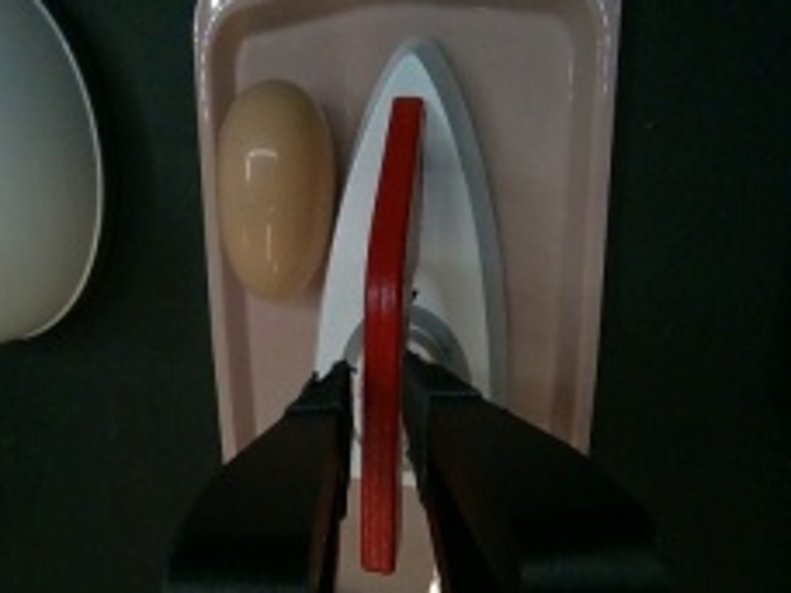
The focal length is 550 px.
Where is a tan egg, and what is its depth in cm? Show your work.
Position in the image: (265, 178)
Edge pixels: (220, 190), (334, 190)
Apparent span = 334 - 220 = 114 px
Real span ≈ 4.3 cm
Depth = focal length · real span / apparent span = 550 · 4.3 / 114 = 20.7 cm
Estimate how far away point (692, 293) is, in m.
0.20
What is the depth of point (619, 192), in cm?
19.9
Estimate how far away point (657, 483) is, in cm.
21.7
